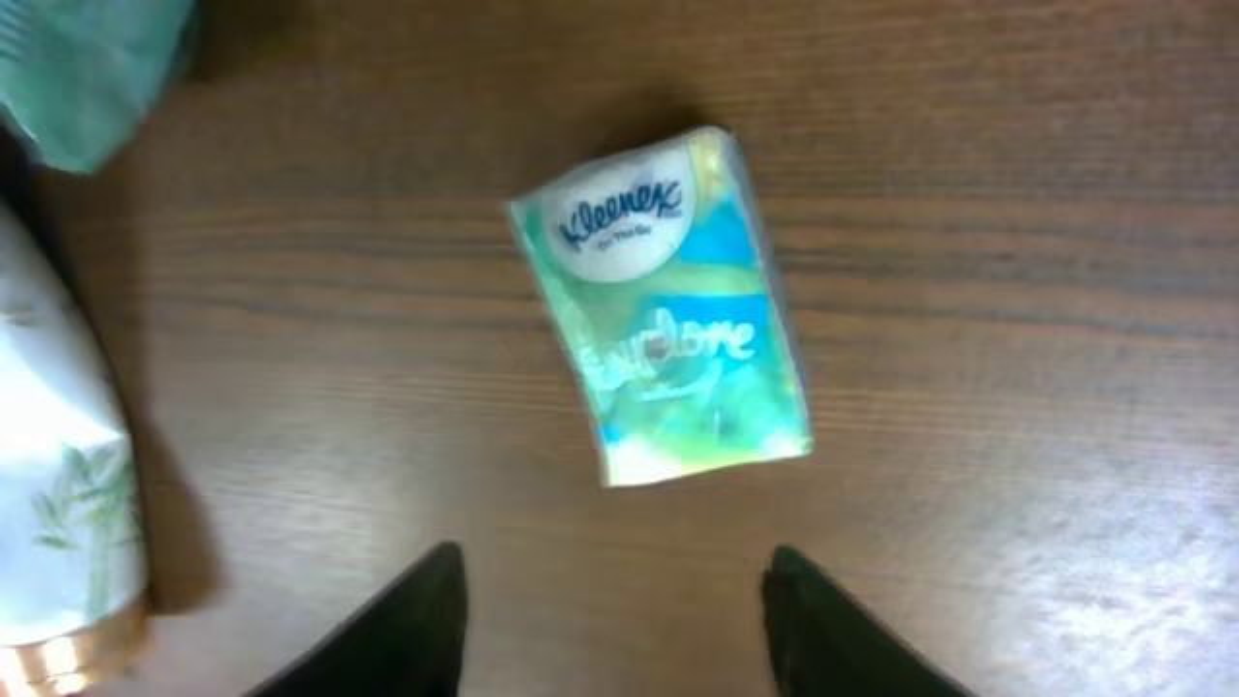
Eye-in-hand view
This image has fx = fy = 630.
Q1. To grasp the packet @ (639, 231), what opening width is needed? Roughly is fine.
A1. 5 cm

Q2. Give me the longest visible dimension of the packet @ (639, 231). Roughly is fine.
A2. 7 cm

